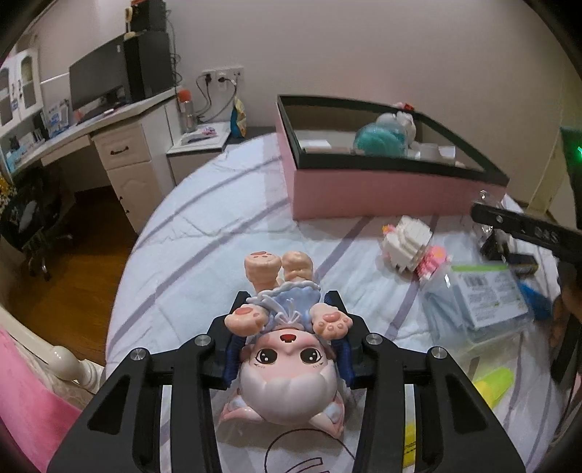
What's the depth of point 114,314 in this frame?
About 11.4 cm
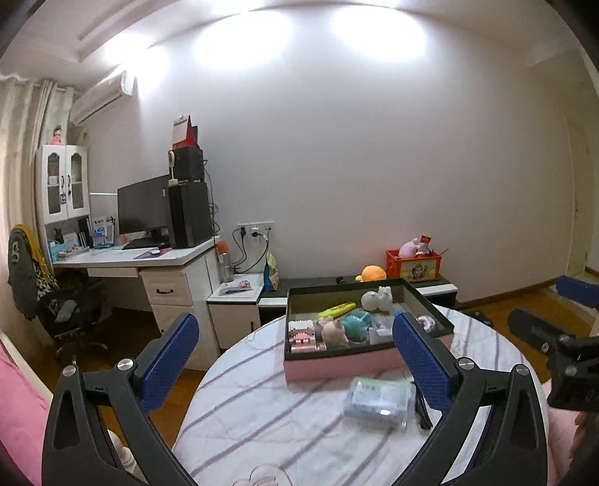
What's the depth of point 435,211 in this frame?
About 142.0 cm
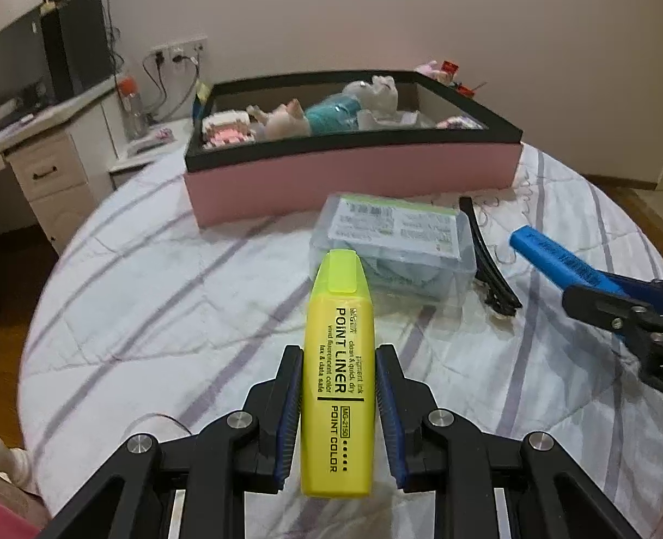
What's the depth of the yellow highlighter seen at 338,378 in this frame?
About 10.5 cm
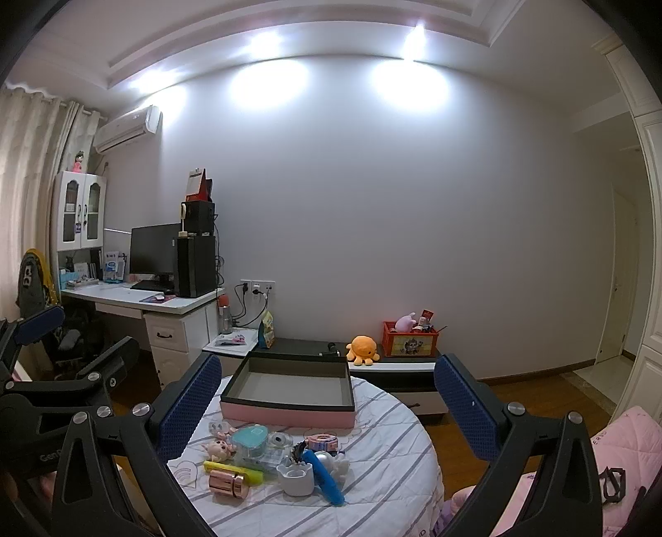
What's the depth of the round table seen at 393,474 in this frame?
About 32.6 cm
